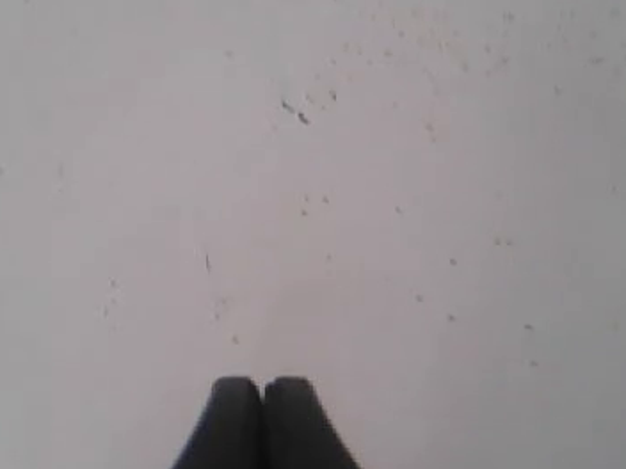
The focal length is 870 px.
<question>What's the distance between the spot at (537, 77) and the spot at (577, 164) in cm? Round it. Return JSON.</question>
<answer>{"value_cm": 4}</answer>
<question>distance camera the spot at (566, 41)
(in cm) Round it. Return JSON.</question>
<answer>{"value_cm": 34}</answer>
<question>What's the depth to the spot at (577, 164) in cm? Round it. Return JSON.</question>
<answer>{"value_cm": 31}</answer>
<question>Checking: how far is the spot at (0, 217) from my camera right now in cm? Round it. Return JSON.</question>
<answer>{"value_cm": 28}</answer>
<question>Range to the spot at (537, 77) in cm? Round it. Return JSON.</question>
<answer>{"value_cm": 33}</answer>
